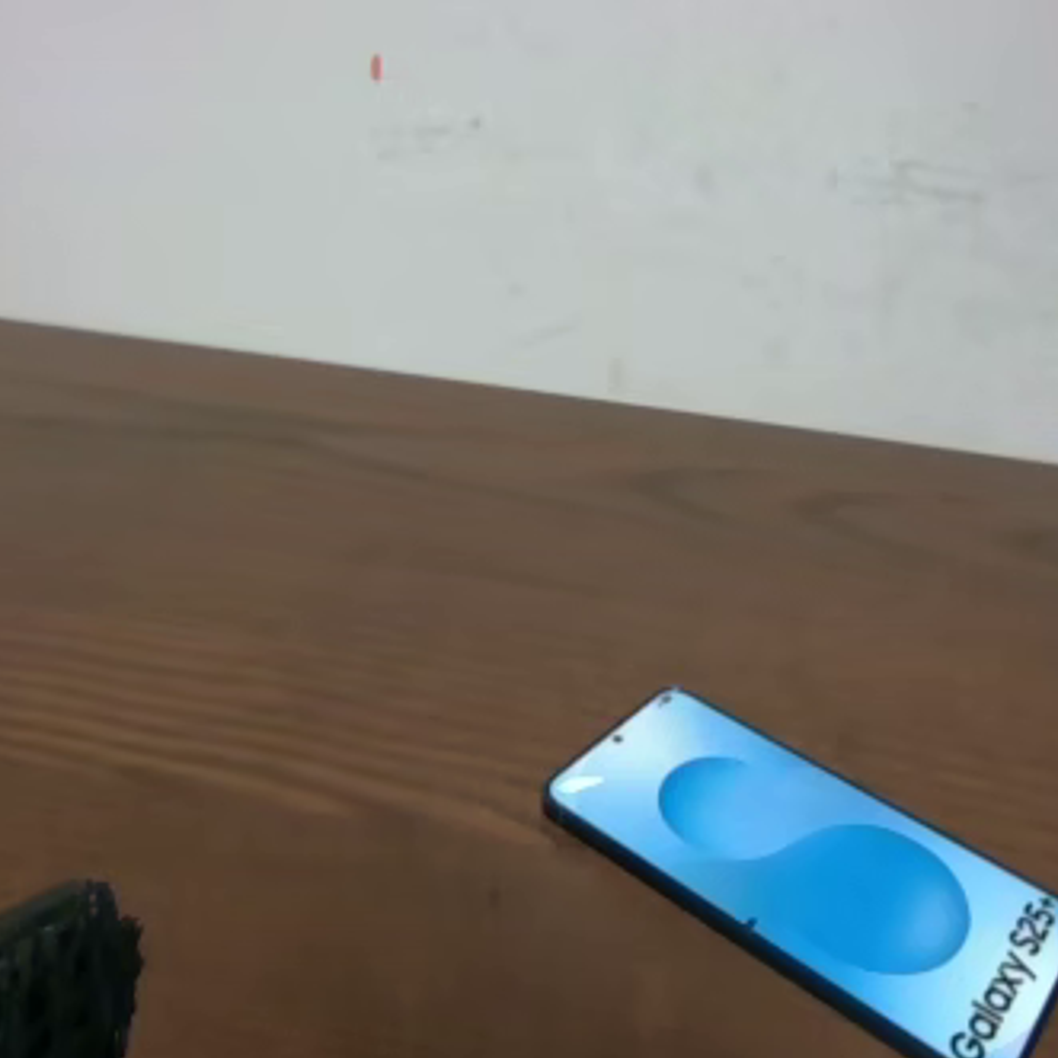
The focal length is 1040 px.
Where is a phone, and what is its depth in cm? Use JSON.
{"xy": [912, 931], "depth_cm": 29.6}
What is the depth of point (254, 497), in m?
0.471
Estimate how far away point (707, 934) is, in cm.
29.5
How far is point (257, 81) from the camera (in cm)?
53.2
